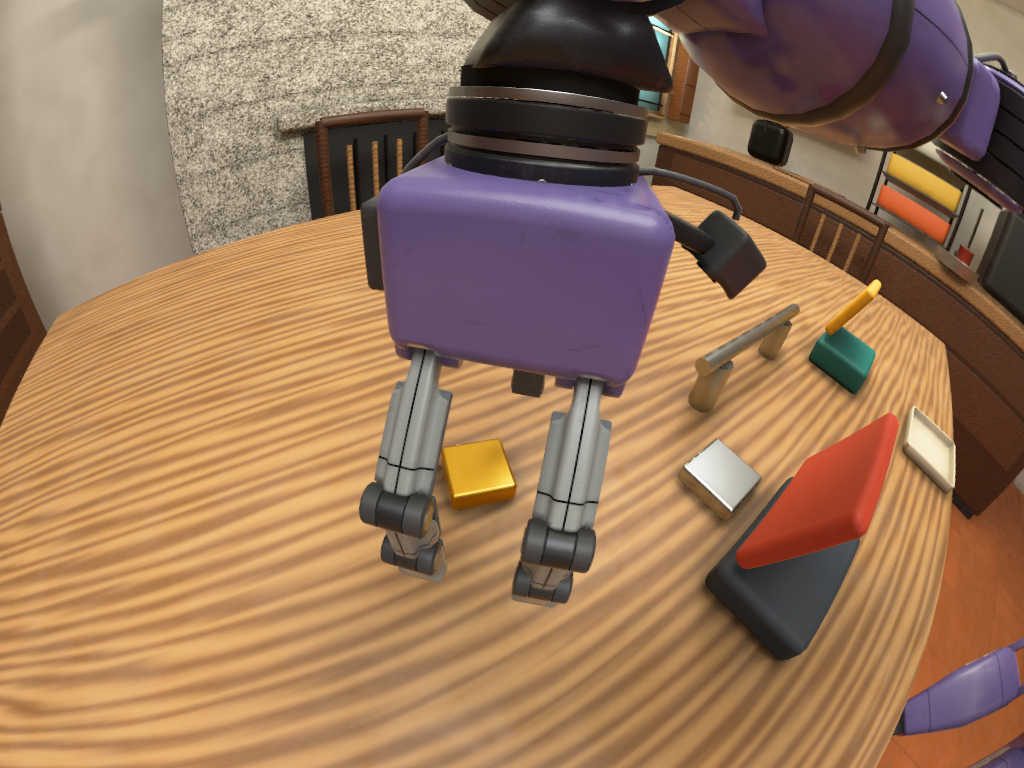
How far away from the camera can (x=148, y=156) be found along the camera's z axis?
3.525 feet

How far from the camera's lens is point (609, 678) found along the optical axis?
0.596 ft

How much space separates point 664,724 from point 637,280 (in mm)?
235

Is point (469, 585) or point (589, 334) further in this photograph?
point (469, 585)

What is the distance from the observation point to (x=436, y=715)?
0.160 metres

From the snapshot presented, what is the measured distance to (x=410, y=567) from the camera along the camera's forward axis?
0.468ft

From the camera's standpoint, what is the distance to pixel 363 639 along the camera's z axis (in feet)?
0.618

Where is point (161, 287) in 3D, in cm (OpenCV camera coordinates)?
(-60.1, -16.5, 48.6)

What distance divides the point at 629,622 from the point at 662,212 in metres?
0.227

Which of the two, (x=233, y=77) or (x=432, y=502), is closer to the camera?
(x=432, y=502)

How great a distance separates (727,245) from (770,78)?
0.219ft

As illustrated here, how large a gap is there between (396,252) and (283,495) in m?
0.237

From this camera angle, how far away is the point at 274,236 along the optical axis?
25.07 inches

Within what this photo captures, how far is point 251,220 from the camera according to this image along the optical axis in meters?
1.208

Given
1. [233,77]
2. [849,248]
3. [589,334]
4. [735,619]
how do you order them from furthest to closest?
[849,248] > [233,77] > [735,619] > [589,334]

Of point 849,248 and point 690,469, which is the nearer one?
point 690,469

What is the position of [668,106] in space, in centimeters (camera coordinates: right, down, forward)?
(130.7, -231.7, 260.3)

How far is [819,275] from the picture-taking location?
772mm

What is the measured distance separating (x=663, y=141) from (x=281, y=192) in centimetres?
209.3

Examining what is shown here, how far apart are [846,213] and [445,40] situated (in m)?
1.936

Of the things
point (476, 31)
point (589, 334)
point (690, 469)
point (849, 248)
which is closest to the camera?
point (589, 334)

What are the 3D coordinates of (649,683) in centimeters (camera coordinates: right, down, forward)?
(8.0, 17.5, 17.8)

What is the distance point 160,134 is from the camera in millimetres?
1055
